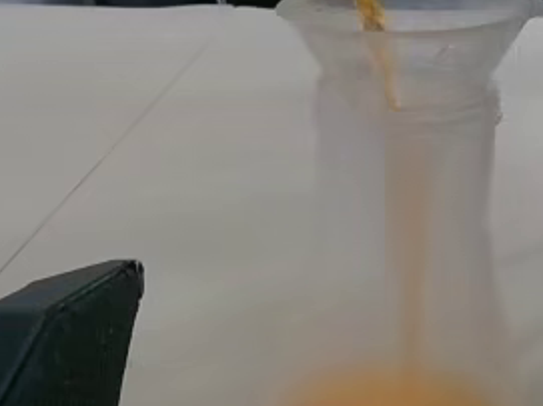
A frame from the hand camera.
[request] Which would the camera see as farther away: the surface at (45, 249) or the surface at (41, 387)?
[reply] the surface at (45, 249)
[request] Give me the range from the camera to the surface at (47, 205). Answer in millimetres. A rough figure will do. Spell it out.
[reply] four hundred thirty-four millimetres
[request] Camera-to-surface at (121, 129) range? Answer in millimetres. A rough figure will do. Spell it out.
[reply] five hundred twenty-nine millimetres
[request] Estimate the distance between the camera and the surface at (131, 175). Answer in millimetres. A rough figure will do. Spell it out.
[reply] four hundred sixty-three millimetres
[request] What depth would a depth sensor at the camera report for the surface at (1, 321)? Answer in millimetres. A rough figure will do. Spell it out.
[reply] seventy-nine millimetres
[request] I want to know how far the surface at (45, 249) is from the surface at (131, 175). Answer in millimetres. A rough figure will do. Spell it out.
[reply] eighty-seven millimetres
